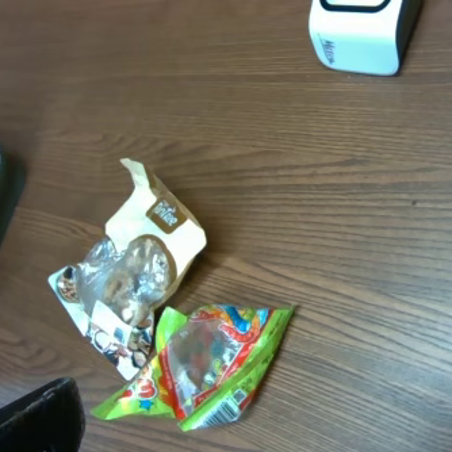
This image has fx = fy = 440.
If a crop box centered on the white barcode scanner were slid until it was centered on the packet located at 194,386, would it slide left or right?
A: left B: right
A
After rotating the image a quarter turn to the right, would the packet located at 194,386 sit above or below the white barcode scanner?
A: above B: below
A
